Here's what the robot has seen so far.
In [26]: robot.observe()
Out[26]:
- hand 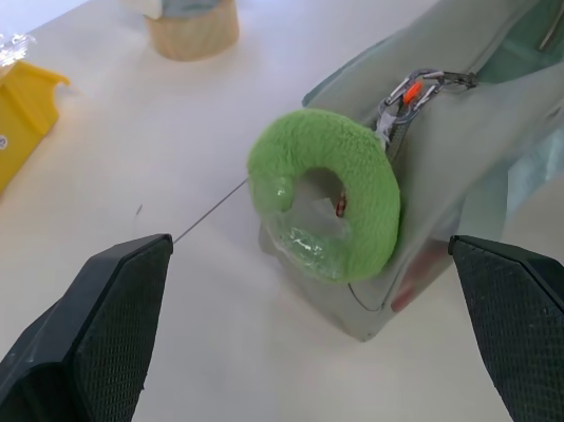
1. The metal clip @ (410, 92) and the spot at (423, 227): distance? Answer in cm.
5.6 cm
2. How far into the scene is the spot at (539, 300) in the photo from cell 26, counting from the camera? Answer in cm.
7.0 cm
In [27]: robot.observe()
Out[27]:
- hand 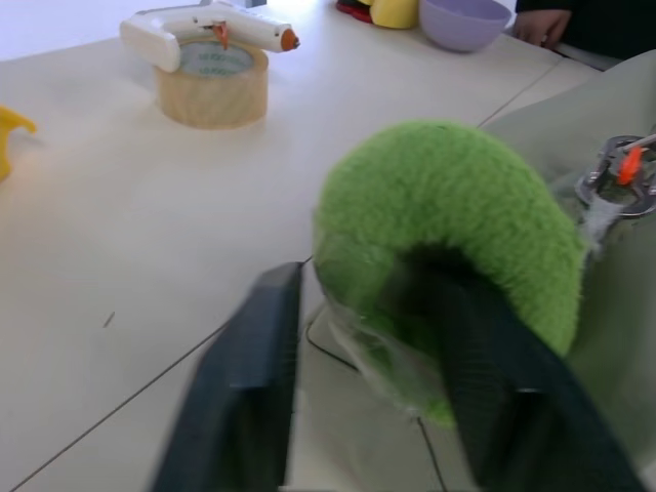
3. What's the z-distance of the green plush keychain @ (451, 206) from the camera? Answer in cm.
8.4 cm
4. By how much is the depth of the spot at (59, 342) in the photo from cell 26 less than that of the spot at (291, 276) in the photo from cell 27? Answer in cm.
2.5 cm
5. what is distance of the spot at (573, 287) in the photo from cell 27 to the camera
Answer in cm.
8.5 cm
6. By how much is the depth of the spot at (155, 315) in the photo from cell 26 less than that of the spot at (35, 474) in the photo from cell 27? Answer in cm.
9.4 cm
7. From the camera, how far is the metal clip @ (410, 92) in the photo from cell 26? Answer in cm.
17.4 cm
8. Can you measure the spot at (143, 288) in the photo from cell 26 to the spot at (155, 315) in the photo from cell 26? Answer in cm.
0.9 cm
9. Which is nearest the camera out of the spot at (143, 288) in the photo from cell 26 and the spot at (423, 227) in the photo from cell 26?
The spot at (143, 288) in the photo from cell 26
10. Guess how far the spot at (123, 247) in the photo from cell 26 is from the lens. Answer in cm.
8.8 cm
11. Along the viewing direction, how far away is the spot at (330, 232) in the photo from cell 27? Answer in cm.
9.2 cm
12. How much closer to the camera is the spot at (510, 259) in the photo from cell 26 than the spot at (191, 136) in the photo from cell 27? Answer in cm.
29.4 cm
